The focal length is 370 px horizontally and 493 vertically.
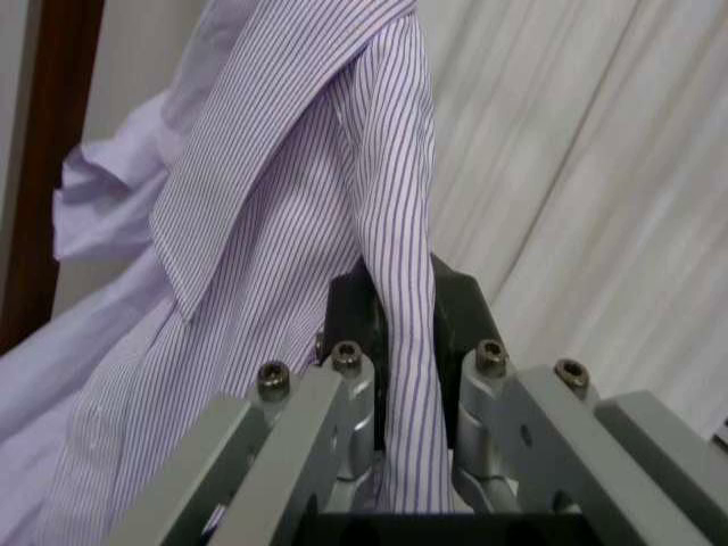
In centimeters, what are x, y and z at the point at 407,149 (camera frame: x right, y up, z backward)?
(1.4, 2.9, -11.2)

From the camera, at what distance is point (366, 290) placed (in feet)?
0.367

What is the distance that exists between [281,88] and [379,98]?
3.7 centimetres

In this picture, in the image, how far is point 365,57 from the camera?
0.120 m

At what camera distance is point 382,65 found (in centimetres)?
11.7

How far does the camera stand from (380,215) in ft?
0.356

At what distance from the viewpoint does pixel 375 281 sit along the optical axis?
10.8 cm

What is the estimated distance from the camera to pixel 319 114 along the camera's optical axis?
13.7 centimetres

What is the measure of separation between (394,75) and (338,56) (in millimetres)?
20

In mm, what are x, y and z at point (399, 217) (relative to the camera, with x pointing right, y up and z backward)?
(11, 13, -108)

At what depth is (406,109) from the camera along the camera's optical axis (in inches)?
4.48

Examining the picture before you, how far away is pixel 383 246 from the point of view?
107 millimetres

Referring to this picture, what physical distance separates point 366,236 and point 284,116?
0.155 feet

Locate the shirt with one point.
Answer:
(284, 170)
